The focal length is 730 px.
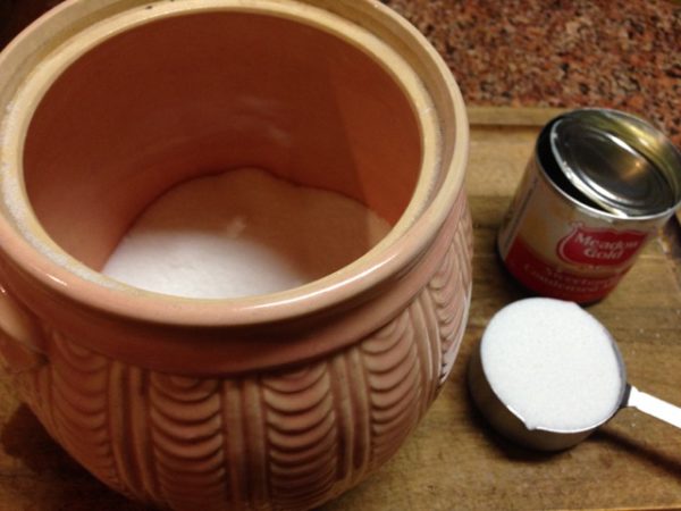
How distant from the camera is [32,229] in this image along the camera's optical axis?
278 millimetres

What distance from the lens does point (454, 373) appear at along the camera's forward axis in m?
0.45

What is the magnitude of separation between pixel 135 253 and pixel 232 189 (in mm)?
77

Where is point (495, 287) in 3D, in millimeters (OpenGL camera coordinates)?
(106, -22, -503)

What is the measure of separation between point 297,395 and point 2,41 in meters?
0.48

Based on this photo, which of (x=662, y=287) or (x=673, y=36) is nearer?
(x=662, y=287)

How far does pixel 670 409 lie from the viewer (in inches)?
17.1

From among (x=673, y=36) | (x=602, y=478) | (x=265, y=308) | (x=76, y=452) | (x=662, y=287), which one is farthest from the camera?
(x=673, y=36)

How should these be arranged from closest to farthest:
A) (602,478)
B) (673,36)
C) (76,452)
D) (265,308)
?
(265,308), (76,452), (602,478), (673,36)

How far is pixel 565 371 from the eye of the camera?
43cm

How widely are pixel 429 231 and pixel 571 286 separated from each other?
24cm

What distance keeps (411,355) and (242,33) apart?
8.3 inches

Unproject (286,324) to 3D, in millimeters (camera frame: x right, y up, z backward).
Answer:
(-18, -24, -251)

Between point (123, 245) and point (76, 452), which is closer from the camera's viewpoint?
point (76, 452)

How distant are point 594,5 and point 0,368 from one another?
1.98 feet

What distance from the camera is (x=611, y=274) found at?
0.47 metres

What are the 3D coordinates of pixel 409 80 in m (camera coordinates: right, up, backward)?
(0.03, 0.08, -0.34)

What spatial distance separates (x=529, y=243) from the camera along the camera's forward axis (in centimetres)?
48

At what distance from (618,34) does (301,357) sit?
0.56 m

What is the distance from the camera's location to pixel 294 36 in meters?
0.39

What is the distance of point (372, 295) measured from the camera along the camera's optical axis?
0.26 metres

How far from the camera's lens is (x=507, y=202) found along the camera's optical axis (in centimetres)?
55
